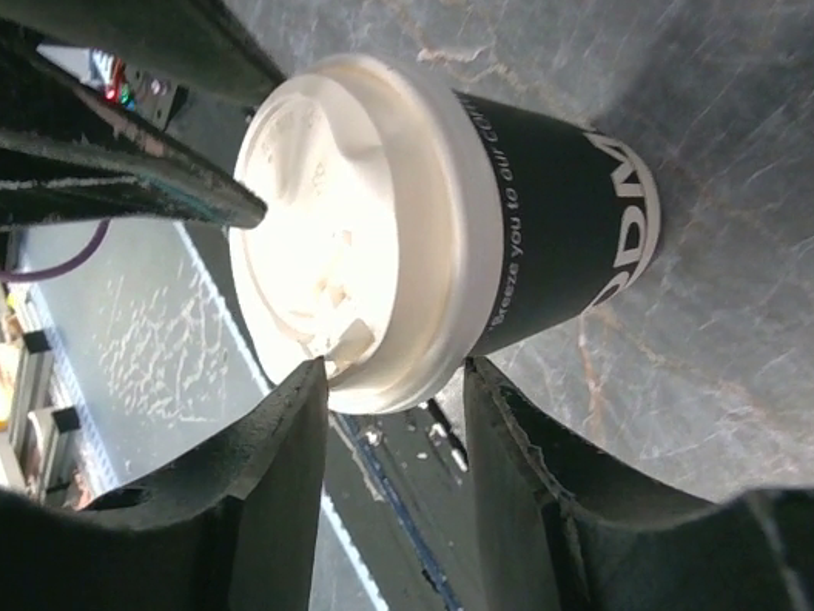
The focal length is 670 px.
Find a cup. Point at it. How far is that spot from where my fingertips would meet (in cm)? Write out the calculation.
Where the fingertips would meet: at (395, 370), depth: about 15.0 cm
Cup: at (457, 227), depth: about 13.8 cm
Ahead = object depth - fingertip depth = 13.8 - 15.0 = -1.2 cm
Right of the fingertips: about 1.3 cm
Down from the fingertips: about -3.1 cm
Distance = sqrt(ahead^2 + right^2 + down^2) = sqrt((-1.2)^2 + 1.3^2 + (-3.1)^2) = 3.6 cm
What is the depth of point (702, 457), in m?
0.23
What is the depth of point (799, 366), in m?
0.20
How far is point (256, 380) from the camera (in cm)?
43.4
